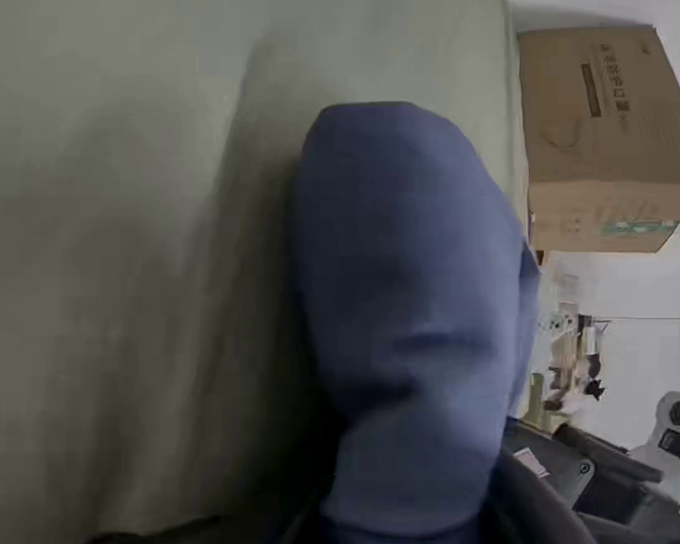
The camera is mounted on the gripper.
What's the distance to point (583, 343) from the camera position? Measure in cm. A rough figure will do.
Somewhere near 227cm.
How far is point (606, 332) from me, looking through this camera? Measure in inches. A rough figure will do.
Around 101in.
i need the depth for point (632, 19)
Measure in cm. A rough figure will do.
It's 65cm away.
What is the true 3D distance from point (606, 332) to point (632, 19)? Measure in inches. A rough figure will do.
Best guess: 110in.
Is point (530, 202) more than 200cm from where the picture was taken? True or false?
false
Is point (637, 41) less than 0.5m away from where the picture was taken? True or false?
false
